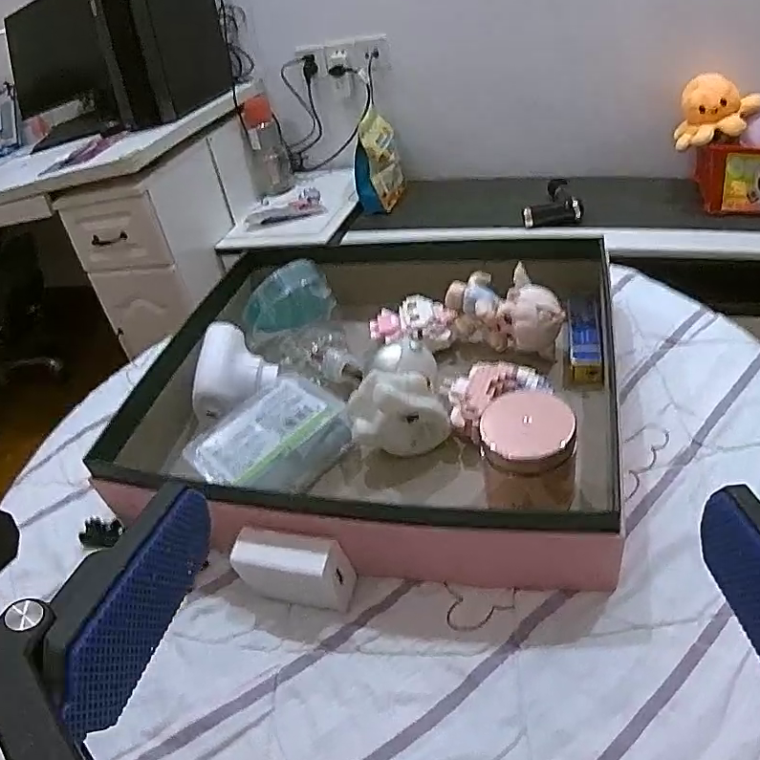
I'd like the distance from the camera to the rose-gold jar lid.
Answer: About 264 millimetres
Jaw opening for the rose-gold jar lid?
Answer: About 44 millimetres
